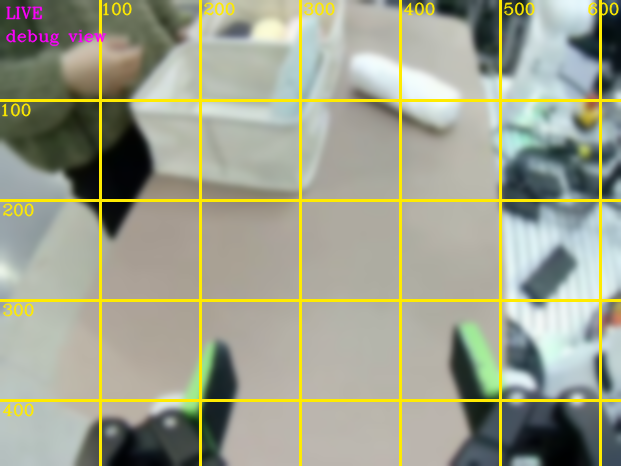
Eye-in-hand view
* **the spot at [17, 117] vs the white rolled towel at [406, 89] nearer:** spot at [17, 117]
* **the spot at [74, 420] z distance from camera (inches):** 46.6
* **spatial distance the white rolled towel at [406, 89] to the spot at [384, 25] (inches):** 15.5
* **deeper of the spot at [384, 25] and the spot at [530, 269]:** spot at [384, 25]
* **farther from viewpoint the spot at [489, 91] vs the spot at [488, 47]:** spot at [488, 47]
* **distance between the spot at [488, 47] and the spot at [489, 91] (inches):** 70.9
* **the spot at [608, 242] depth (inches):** 29.7
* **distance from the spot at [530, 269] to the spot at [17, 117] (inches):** 36.4
